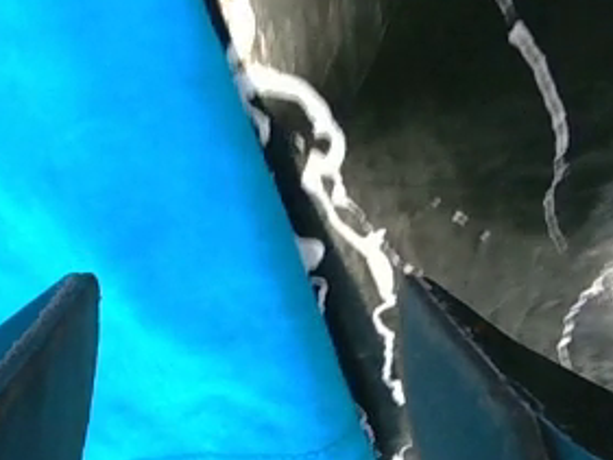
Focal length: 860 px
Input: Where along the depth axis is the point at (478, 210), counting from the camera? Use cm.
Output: 16.8 cm
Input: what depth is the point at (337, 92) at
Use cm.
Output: 16.5 cm
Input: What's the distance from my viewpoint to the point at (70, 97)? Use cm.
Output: 17.2 cm
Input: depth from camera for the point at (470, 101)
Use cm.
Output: 16.0 cm
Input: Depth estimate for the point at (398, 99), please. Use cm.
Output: 16.3 cm
